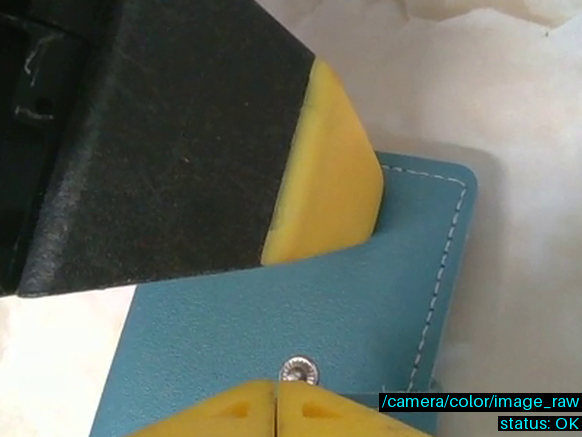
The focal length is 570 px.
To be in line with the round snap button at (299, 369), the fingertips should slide 5mm right.
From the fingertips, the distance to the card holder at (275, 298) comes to 41mm.
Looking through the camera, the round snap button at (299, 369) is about 117mm away.
